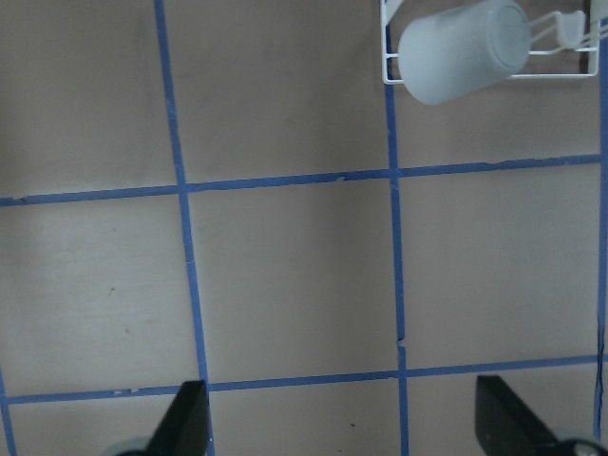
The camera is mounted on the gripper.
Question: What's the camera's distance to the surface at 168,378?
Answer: ~52.6 centimetres.

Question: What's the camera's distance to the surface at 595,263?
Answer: ~51.3 centimetres.

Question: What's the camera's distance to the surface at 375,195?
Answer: ~49.7 centimetres.

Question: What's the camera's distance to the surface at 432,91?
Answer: ~37.5 centimetres.

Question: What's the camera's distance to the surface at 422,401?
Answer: ~53.6 centimetres.

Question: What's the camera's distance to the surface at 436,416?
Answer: ~53.9 centimetres.

